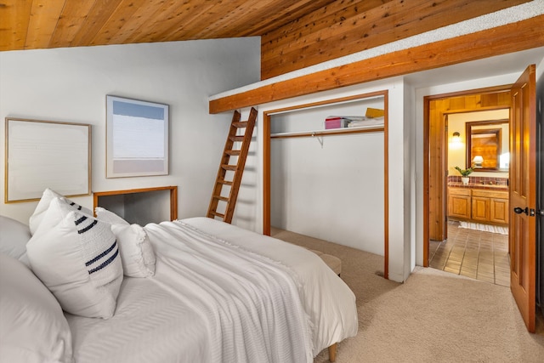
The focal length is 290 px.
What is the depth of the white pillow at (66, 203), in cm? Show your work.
Edge pixels: (30, 231), (91, 210)
Real span ≈ 33.7 cm
Span in pixels = √((91 - 30)² + (231 - 210)²) = 65 px
Distance = focal length · real span / span in pixels = 290 · 33.7 / 65 = 150.4 cm
